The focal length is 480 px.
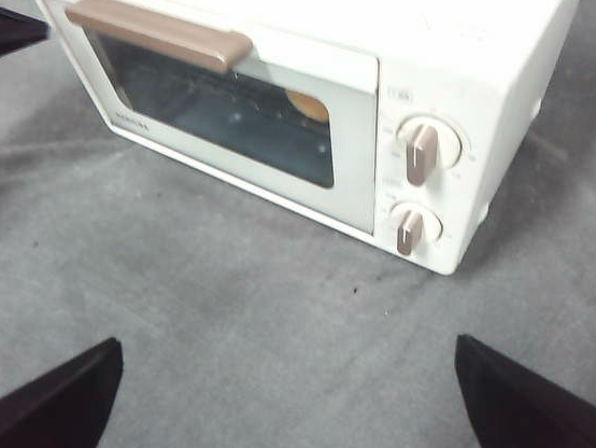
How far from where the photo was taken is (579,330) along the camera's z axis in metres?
0.362

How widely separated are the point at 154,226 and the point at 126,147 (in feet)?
0.399

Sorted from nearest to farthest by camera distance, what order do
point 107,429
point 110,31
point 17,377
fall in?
point 110,31 → point 107,429 → point 17,377

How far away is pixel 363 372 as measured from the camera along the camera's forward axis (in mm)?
359

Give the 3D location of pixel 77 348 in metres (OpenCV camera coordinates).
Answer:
(-0.180, 0.102, 0.392)

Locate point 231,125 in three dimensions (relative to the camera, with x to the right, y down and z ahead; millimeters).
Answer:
(-56, -83, 410)

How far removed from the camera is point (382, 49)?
0.250 metres

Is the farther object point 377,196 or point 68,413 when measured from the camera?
point 377,196

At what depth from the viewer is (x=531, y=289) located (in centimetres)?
38.5

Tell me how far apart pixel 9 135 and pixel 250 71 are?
0.388 metres

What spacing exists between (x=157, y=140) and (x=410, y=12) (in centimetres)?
30.2

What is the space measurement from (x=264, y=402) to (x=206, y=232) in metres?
0.168

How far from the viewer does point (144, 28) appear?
0.305 m

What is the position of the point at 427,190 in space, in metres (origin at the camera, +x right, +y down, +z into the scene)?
(0.081, -0.021, 0.305)

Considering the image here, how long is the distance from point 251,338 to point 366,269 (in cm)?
11.2

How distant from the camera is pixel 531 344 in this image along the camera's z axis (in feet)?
1.179

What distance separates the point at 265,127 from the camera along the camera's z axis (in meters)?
0.378

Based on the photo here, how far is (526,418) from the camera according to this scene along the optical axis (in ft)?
0.299

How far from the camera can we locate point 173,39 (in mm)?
293

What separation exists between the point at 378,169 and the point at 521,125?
12.2cm

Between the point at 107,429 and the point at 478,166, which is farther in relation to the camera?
the point at 107,429

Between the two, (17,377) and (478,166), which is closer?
(478,166)

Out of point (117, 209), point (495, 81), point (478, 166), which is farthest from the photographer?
point (117, 209)
